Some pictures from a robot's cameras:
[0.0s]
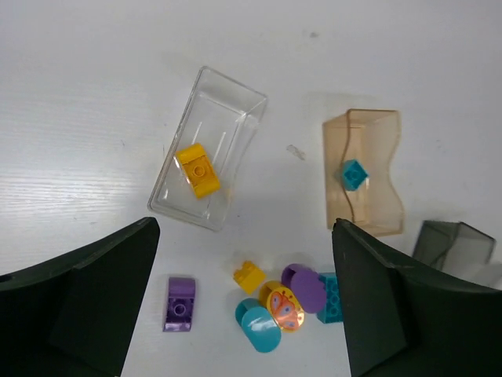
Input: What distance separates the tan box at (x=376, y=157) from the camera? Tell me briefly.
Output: It's 44.2 centimetres away.
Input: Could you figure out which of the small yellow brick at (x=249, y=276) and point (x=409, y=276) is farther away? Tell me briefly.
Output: The small yellow brick at (x=249, y=276) is more distant.
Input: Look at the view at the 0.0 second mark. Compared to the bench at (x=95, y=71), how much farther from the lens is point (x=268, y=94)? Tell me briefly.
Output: About 6.5 centimetres.
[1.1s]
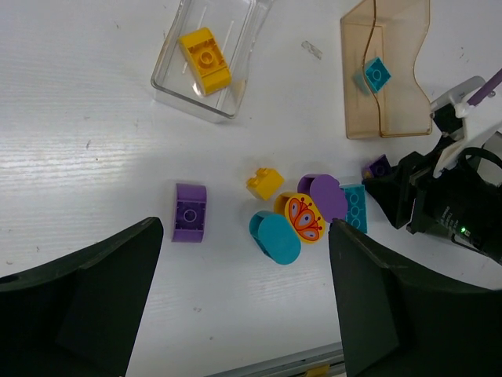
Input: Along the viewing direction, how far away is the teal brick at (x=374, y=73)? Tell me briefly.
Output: The depth is 38.7 centimetres.
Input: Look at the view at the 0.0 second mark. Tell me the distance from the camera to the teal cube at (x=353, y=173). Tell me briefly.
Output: Close to 43.3 centimetres.
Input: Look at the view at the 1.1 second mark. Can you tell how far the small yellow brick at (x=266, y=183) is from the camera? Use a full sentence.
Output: The camera is 33.5 centimetres from the small yellow brick at (x=266, y=183).
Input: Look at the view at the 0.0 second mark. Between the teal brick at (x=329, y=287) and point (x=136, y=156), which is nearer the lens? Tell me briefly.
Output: point (x=136, y=156)
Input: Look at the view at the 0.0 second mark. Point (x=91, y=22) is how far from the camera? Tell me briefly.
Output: Approximately 34.5 centimetres.
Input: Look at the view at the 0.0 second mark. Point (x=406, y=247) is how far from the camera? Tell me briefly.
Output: Estimated at 48.3 centimetres.
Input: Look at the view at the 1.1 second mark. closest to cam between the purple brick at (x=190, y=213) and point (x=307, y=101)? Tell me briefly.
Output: That would be the purple brick at (x=190, y=213).
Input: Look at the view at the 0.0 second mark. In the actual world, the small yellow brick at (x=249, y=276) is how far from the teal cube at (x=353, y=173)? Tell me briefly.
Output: About 20.3 centimetres apart.
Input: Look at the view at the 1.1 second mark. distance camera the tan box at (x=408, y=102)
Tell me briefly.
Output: The depth is 43.2 centimetres.
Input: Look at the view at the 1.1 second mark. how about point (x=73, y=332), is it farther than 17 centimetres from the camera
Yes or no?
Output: No
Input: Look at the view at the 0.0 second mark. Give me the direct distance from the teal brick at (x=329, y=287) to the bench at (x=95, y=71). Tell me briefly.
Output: ~39.5 centimetres
